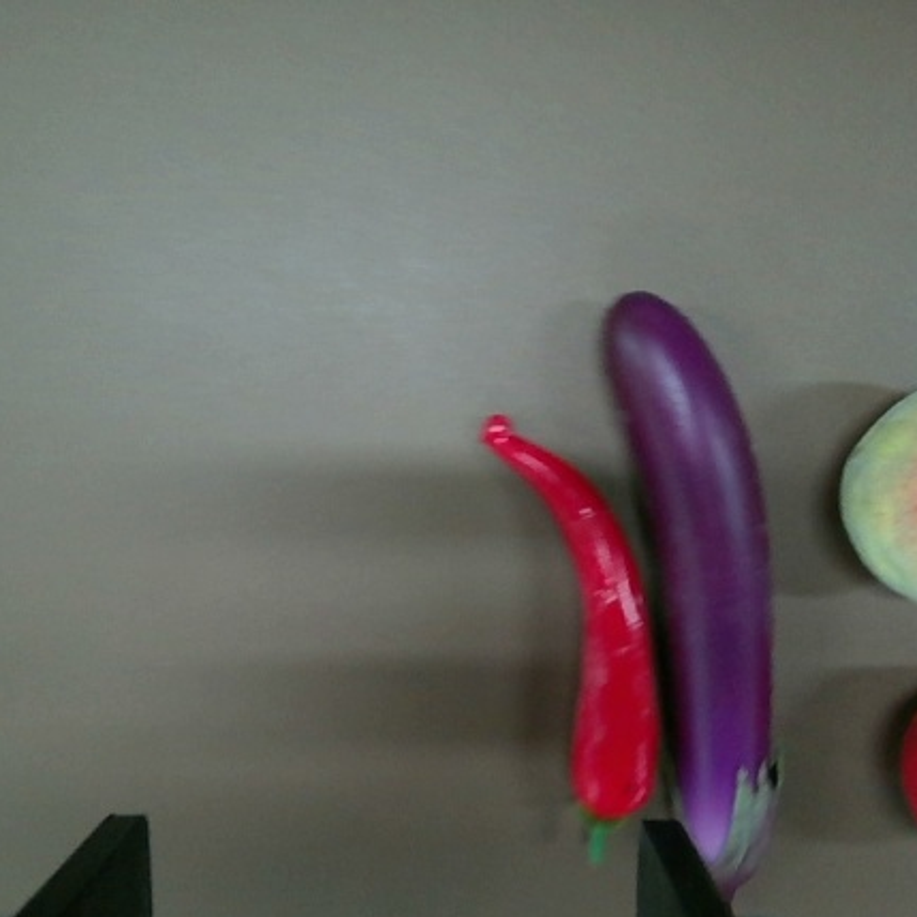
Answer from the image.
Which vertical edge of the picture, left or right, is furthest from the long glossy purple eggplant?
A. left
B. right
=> A
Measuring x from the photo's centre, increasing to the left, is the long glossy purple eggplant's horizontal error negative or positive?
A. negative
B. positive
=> A
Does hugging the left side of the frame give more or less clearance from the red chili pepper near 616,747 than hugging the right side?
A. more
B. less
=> A
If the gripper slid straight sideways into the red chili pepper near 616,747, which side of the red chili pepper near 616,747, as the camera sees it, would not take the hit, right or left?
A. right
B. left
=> A
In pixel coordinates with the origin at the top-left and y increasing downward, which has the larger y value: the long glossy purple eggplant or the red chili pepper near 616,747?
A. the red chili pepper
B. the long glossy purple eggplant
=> A
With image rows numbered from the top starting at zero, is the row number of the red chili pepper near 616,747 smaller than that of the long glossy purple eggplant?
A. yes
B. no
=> B
